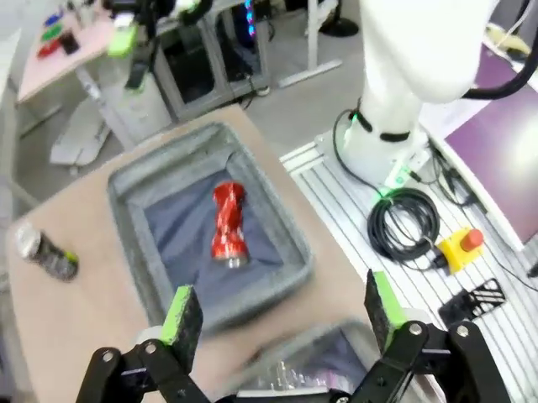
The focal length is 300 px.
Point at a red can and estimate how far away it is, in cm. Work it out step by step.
Pixel: (229, 222)
Endpoints: (229, 181), (229, 266)
Size in pixels = 266 - 181 = 85 px
Actual size ~ 12.4 cm
Distance = focal length * actual size / size in pixels = 300 * 12.4 / 85 = 43.8 cm
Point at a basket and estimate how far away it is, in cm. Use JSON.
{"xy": [127, 180], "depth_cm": 45.8}
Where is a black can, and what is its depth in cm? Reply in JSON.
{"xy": [46, 254], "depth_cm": 37.0}
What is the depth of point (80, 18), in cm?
121.0
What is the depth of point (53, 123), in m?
1.94
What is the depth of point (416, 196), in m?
0.59
